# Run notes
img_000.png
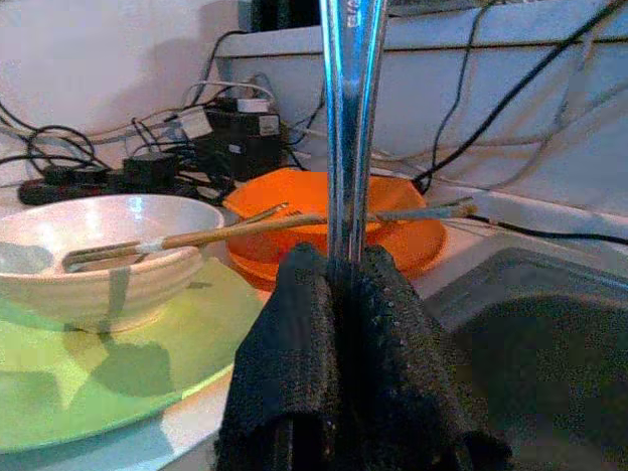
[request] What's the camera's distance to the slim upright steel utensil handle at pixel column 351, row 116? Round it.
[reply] around 8 centimetres
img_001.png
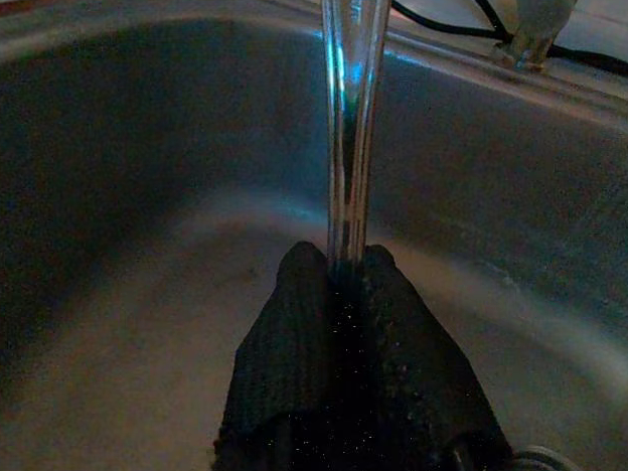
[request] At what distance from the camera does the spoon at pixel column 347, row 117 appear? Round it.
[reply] around 8 centimetres
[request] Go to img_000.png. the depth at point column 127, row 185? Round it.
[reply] around 50 centimetres
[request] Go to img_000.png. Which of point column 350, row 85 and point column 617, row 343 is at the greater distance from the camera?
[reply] point column 617, row 343
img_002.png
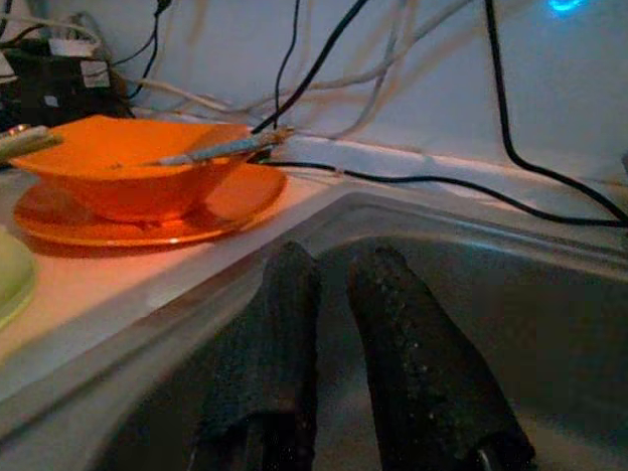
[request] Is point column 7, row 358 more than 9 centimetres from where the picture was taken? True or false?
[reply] true
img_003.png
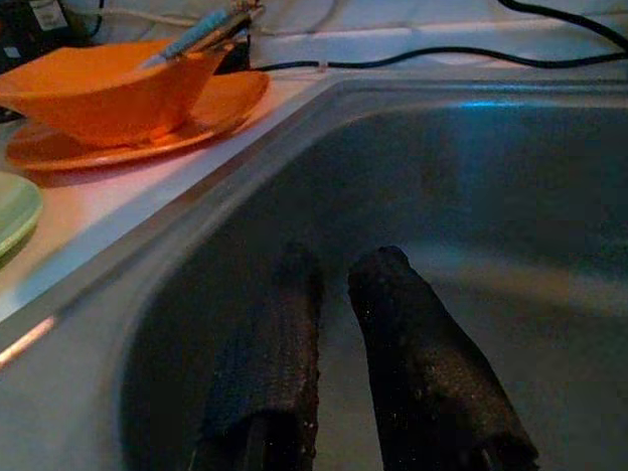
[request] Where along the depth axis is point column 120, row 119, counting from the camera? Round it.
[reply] around 26 centimetres
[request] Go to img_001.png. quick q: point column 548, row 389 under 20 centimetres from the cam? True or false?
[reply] false
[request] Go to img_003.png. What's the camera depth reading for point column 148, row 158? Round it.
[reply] around 28 centimetres
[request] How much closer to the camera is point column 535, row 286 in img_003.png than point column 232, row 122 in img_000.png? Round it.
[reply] 29 centimetres
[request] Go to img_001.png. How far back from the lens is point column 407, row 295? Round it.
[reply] around 7 centimetres
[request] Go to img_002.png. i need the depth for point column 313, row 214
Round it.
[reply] around 34 centimetres
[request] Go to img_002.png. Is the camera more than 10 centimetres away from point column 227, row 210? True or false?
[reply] true
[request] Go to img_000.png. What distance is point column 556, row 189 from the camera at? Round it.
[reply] around 41 centimetres
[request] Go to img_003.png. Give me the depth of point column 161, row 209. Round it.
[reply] around 21 centimetres
